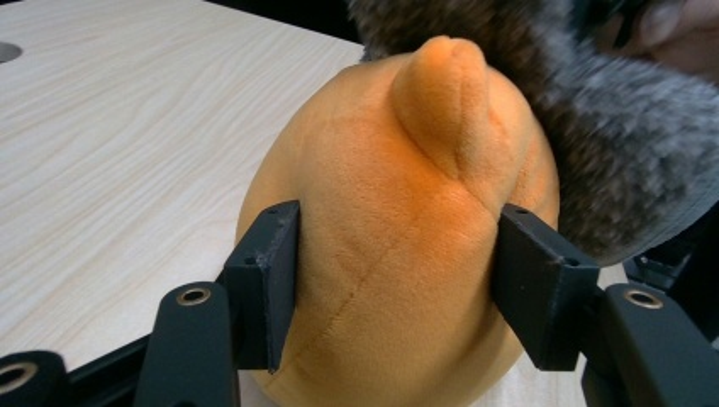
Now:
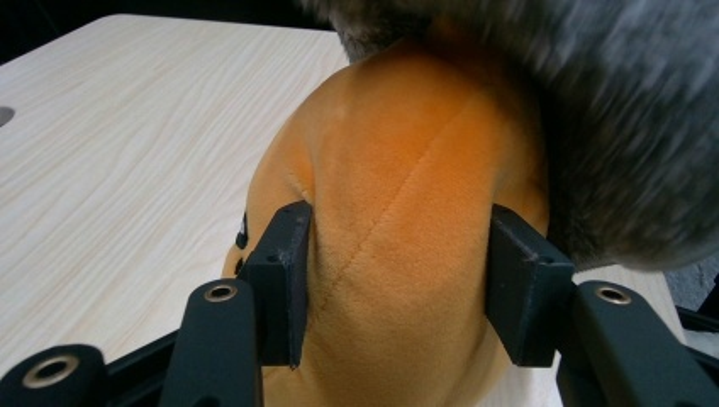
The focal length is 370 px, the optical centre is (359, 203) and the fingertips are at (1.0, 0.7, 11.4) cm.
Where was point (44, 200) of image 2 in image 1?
[56, 140]
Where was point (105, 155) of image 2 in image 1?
[123, 108]
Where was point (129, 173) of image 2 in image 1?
[148, 129]
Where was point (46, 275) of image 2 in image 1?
[51, 214]
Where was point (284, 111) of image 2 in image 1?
[303, 99]
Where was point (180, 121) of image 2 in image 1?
[200, 90]
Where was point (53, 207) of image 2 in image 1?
[65, 148]
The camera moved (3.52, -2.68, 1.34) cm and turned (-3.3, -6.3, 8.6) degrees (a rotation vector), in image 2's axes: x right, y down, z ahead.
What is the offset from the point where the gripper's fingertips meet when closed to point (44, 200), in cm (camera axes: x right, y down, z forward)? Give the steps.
Match in image 1: (56, 140)
Lens distortion: small
With the camera's turn undone = (56, 140) rotated by (3.3, 6.3, -8.6) degrees = (110, 164)
Parallax in x = 110 - 44 = 66 px
Pixels from centre = 110 - 359 = -249 px
Depth = (focal length · move right - pixels from centre · move ahead) / parallax = (370 · 3.52 - (-249) · 1.34) / 66 = (1302.4 - (-333.66)) / 66 = 1636.06 / 66 = 24.8 cm
Right of the camera ≈ -21.4 cm
Down from the camera ≈ -0.2 cm
From the fingertips = (right, down, depth) - fingertips = (-21.4, -0.2, 24.8) - (1.0, 0.7, 11.4) = (-22.4, -0.9, 13.4) cm
Is that point where the fingertips would close? no
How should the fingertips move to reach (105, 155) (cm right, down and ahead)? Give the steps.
Match in image 1: (123, 108)
Lens distortion: small
With the camera's turn undone = (123, 108) rotated by (3.3, 6.3, -8.6) degrees = (162, 124)
Parallax in x = 162 - 105 = 57 px
Pixels from centre = 162 - 359 = -197 px
Depth = (focal length · move right - pixels from centre · move ahead) / parallax = (370 · 3.52 - (-197) · 1.34) / 57 = (1302.4 - (-263.98)) / 57 = 1566.38 / 57 = 27.5 cm
Right of the camera ≈ -19.1 cm
Down from the camera ≈ -3.7 cm
From the fingertips = (right, down, depth) - fingertips = (-19.1, -3.7, 27.5) - (1.0, 0.7, 11.4) = (-20.1, -4.4, 16.1) cm
Is that point where the fingertips would close? no
